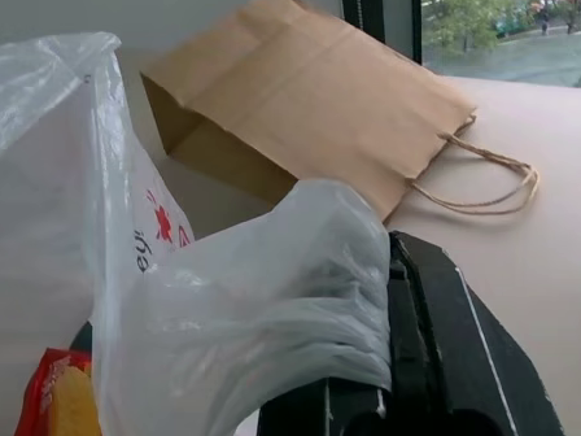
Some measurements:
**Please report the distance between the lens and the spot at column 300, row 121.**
38.8 centimetres.

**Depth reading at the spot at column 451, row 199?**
37.1 centimetres.

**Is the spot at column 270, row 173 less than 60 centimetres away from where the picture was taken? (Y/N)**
Y.

